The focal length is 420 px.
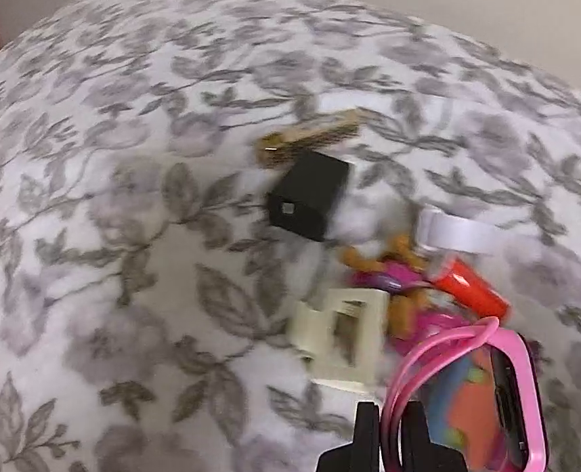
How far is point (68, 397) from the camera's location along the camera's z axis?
21.8 cm

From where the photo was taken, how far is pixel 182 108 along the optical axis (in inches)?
14.12

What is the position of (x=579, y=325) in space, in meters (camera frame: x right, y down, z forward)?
(0.195, 0.056, 0.228)

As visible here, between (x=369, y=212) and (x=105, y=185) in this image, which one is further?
(x=105, y=185)

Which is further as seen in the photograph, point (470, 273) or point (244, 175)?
point (244, 175)

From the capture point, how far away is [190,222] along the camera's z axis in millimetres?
283

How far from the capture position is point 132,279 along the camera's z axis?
0.856ft

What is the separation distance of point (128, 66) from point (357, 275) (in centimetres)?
35.3

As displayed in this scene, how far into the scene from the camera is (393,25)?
440mm

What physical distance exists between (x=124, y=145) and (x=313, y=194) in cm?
18.5

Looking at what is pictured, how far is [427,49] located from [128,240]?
355 millimetres

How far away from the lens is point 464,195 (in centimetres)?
29.2

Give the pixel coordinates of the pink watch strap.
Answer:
(420, 378)

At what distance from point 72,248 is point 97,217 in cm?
2.9

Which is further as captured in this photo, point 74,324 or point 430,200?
point 430,200

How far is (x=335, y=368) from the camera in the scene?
7.82 inches

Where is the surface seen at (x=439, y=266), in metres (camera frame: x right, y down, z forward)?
(0.080, 0.016, 0.215)

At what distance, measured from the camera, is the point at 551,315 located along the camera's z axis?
234 millimetres
